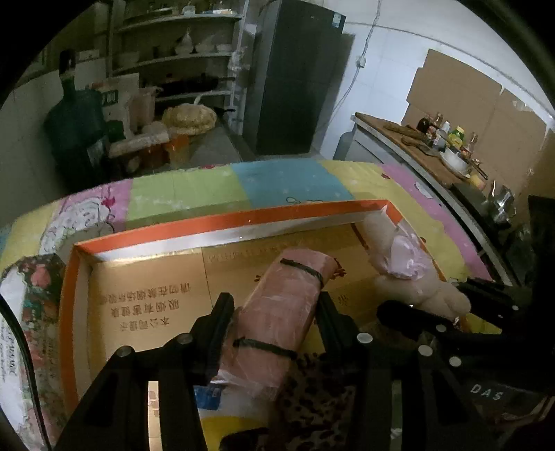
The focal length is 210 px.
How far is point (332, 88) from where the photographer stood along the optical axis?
60.19 inches

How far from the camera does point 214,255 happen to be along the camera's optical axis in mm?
160

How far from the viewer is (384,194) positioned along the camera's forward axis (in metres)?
0.276

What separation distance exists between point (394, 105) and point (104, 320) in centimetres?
175.1

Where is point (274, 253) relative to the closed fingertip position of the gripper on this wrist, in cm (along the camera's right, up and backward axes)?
(0.0, 2.5, -4.1)

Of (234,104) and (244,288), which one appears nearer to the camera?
(244,288)

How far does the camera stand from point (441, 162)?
2.375 ft

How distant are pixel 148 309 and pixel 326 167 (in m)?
0.282

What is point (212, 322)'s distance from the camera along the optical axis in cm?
8.9

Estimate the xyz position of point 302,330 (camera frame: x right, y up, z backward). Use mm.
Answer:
(14, -44, -98)

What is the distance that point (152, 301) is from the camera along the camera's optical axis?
12.8 cm

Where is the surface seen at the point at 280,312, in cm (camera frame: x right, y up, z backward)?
(0.2, -3.4, -10.0)

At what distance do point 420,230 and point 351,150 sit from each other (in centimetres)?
94.6

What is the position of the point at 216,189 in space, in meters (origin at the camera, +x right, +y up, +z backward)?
(-0.064, 0.057, -0.222)

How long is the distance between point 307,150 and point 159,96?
1512mm

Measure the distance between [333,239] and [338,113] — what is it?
1.973m

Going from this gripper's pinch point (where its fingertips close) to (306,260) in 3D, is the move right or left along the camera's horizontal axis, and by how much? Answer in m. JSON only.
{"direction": "right", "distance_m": 0.019}

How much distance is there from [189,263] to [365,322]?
0.463ft

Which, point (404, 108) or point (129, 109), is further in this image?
point (404, 108)

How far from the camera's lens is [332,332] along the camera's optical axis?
84 mm

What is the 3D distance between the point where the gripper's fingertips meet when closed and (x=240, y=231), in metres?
0.061

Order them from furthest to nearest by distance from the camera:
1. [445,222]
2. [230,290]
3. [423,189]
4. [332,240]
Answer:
[423,189]
[445,222]
[332,240]
[230,290]

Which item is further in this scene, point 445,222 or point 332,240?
point 445,222

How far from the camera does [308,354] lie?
0.124 meters

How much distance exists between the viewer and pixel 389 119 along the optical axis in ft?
3.990

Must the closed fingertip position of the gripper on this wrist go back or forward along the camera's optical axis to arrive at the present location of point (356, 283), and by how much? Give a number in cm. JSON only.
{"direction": "forward", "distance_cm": 3.6}

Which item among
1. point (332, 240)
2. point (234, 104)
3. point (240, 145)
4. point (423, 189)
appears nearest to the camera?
point (332, 240)
